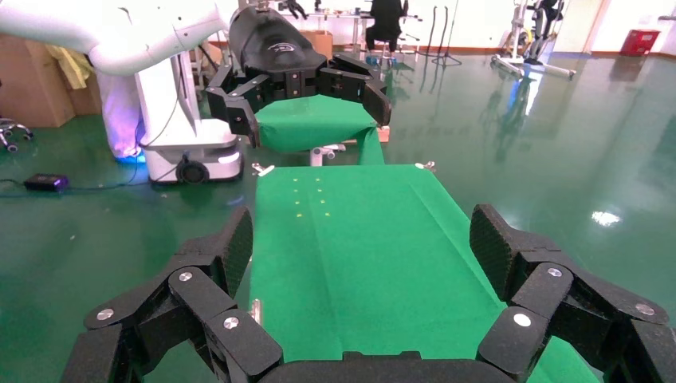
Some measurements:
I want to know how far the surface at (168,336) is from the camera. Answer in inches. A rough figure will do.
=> The surface at (168,336) sits about 4in away.
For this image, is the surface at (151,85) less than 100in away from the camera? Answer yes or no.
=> yes
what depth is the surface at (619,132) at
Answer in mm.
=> I'd estimate 2511mm.
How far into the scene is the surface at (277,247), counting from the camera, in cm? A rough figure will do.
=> Approximately 77cm.
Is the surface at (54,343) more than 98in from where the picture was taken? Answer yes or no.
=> no
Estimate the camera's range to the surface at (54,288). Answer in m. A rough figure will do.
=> I'd estimate 1.22m.
